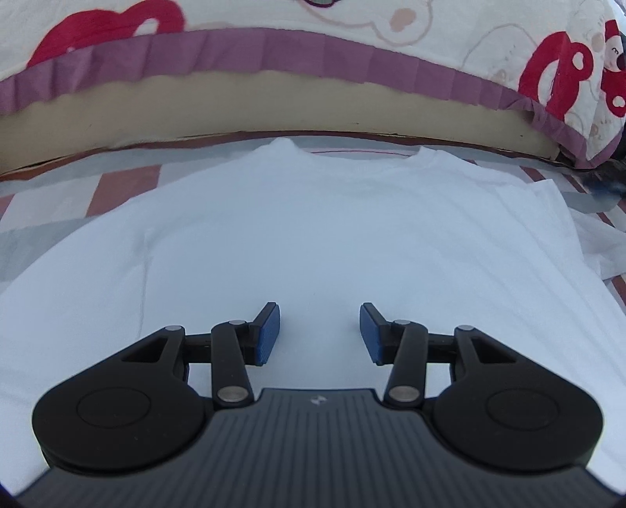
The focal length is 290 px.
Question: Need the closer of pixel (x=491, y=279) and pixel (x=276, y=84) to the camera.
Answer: pixel (x=491, y=279)

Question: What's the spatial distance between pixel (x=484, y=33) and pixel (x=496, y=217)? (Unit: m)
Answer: 0.25 metres or so.

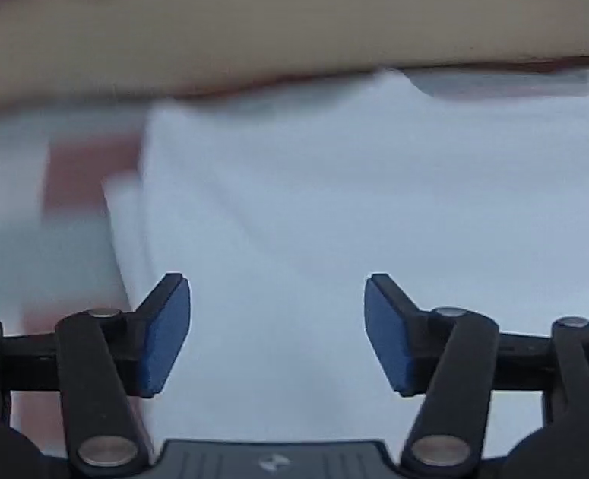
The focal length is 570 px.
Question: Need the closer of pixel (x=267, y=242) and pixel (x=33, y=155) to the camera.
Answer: pixel (x=267, y=242)

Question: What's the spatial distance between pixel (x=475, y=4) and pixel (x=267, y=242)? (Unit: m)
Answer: 0.25 metres or so.

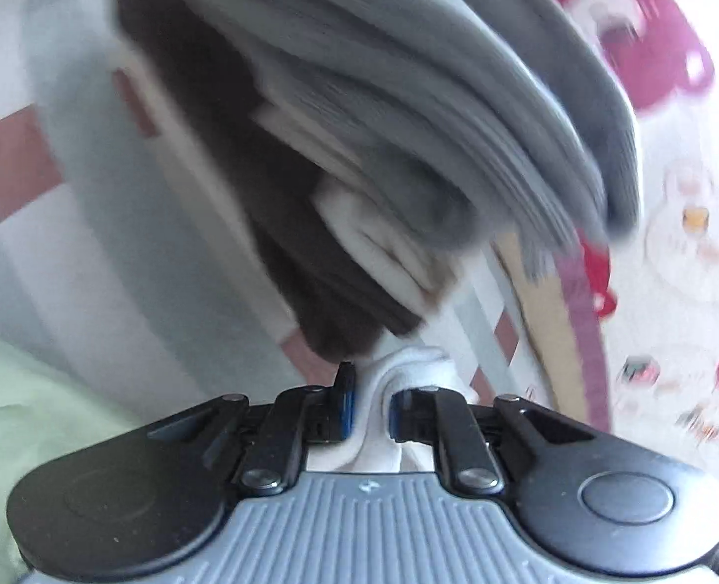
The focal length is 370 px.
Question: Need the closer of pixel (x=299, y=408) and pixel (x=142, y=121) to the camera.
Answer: pixel (x=299, y=408)

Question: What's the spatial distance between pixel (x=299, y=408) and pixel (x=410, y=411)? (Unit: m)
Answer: 0.03 metres or so.

